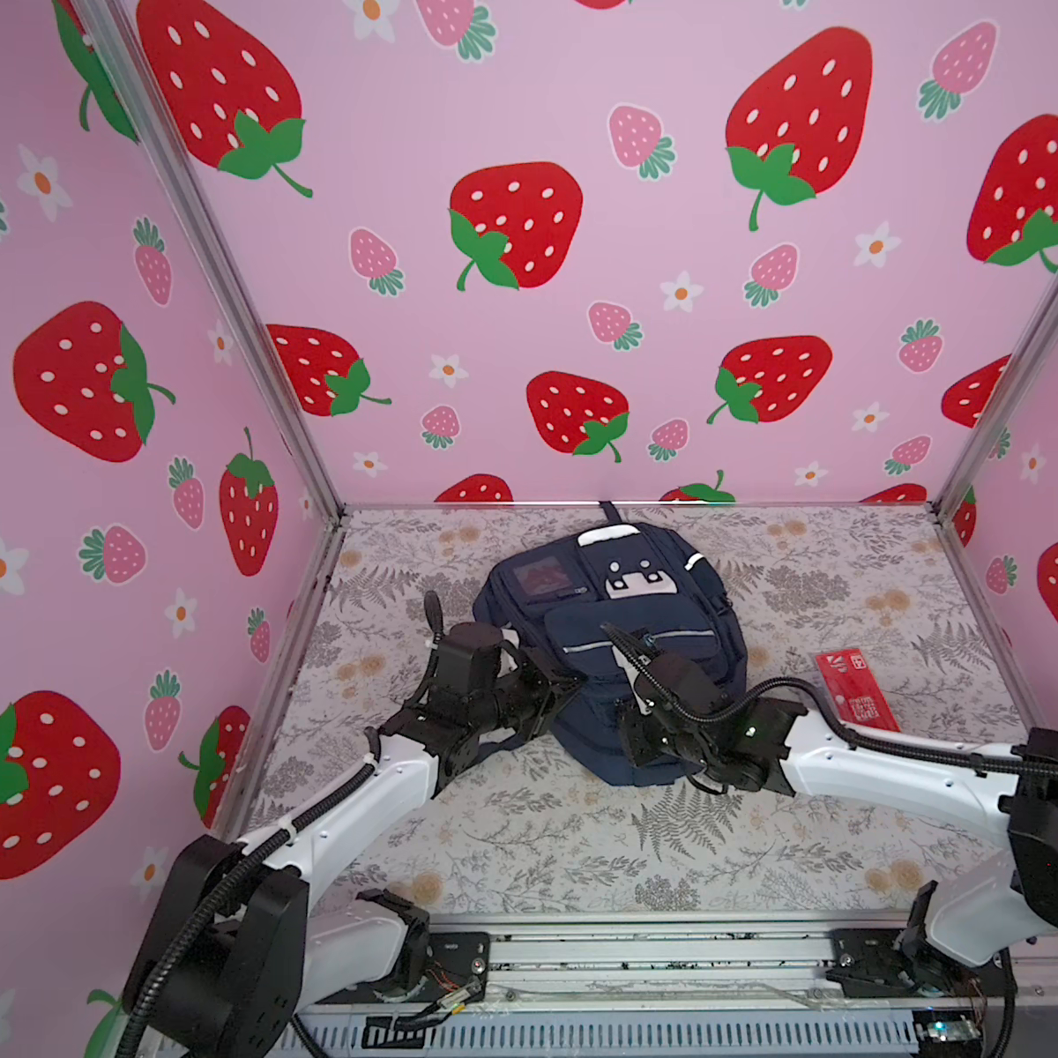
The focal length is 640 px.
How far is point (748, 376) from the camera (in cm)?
107.2
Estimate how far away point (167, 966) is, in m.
0.369
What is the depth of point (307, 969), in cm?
48.4
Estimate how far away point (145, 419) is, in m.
0.787
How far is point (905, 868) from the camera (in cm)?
82.8
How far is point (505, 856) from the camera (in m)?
0.842
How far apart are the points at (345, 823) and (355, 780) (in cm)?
3.8
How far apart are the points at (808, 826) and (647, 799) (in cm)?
21.8
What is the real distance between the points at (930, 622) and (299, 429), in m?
1.124
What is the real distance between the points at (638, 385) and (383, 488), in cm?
53.0
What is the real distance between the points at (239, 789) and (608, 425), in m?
0.820
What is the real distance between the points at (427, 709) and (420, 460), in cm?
64.2
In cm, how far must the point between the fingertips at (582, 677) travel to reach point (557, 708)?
7.1
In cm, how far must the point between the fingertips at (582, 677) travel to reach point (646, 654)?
15.2
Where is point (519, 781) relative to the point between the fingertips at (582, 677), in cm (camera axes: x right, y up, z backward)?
-9.0, -15.5, -5.7
